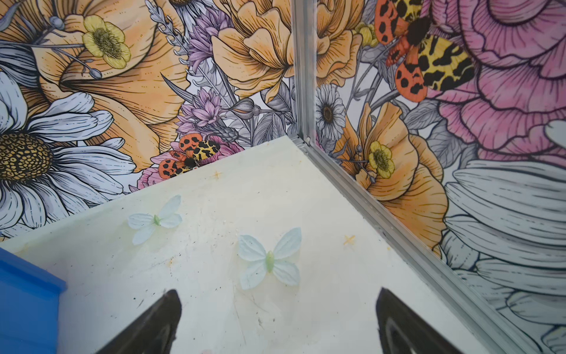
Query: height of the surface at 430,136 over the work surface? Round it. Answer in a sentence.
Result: Measured up from the work surface, the surface at 430,136 is at 4 inches.
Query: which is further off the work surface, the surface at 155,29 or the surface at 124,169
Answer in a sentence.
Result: Of the surface at 155,29 and the surface at 124,169, the surface at 155,29 is higher.
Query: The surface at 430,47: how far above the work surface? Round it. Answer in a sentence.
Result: Relative to the work surface, the height of the surface at 430,47 is 8 inches.
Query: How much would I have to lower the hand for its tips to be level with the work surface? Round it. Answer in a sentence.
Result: To bring its tips level with the work surface, the hand must descend 7 inches.
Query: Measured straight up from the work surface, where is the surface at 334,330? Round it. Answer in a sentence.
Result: Measured up from the work surface, the surface at 334,330 is at 0 inches.
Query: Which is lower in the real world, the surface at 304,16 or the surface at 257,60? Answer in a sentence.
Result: Of the surface at 304,16 and the surface at 257,60, the surface at 257,60 is lower.
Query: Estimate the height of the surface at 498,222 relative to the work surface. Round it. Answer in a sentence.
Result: The surface at 498,222 is 3 inches above the work surface.
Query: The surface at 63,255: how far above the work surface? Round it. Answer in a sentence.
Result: Measured up from the work surface, the surface at 63,255 is at 0 inches.
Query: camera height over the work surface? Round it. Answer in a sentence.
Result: The camera is 11 inches above the work surface.
